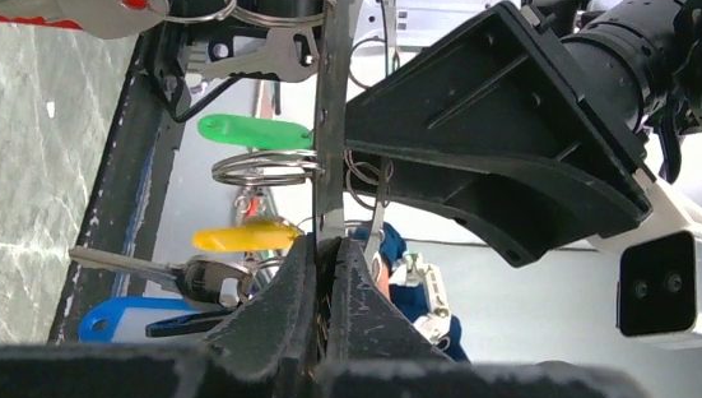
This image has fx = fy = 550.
Relative to the camera, pixel (x=632, y=257) sits at a depth of 242 mm.
The distance between the lens and pixel (x=547, y=128) is 204 mm.
When pixel (x=491, y=294) and pixel (x=381, y=98) are compared by distance to the camera, the closer is pixel (x=381, y=98).
Measured from the camera, pixel (x=170, y=235) is 549 mm away.
Measured in 3D, the distance from pixel (x=491, y=294) to pixel (x=381, y=98) is 2471 mm.
The real-world distance between pixel (x=170, y=235) and pixel (x=340, y=397) is approximately 546 mm.
The photo places pixel (x=340, y=397) at a depth of 33 mm.
Pixel (x=543, y=332) lies at roughly 2490 mm from the camera.
